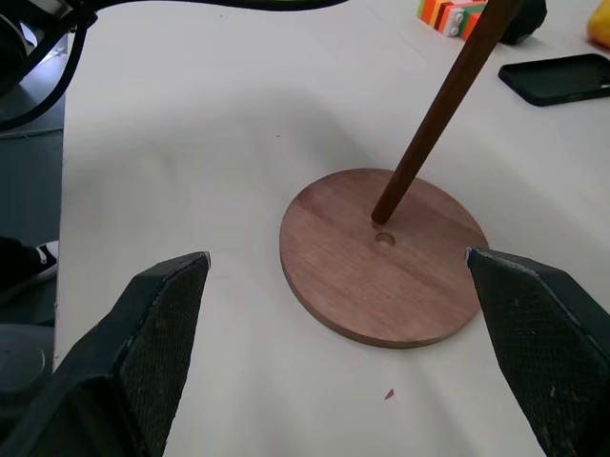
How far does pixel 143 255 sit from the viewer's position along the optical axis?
0.236 m

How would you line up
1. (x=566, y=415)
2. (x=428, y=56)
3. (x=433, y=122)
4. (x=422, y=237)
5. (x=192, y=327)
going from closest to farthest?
(x=566, y=415), (x=192, y=327), (x=433, y=122), (x=422, y=237), (x=428, y=56)

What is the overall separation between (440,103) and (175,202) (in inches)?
7.19

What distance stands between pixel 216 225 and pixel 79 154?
0.133m

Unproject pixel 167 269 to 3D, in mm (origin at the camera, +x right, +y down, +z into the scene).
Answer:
(-29, 9, 83)

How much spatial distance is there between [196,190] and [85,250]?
8.2 cm

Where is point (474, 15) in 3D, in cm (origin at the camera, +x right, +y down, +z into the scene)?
(20.7, -25.3, 44.2)

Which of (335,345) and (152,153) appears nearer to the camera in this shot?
(335,345)

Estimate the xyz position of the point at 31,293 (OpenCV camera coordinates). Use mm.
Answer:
(-711, 174, 986)

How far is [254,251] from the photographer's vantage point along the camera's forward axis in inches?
9.53

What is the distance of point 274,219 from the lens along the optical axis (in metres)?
0.260

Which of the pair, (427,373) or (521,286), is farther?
(427,373)

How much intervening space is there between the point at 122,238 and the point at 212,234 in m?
0.057

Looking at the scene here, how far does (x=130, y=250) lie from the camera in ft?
0.779

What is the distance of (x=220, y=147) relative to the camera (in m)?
0.305

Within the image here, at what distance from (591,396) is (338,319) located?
0.149 m

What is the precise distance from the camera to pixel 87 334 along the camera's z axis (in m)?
0.064

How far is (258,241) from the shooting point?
248 millimetres

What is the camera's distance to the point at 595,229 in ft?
0.899

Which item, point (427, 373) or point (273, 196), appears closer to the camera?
point (427, 373)

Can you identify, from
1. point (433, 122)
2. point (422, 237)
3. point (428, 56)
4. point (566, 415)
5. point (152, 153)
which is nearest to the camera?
point (566, 415)

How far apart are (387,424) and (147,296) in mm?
155

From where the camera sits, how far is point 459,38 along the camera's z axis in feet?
1.537
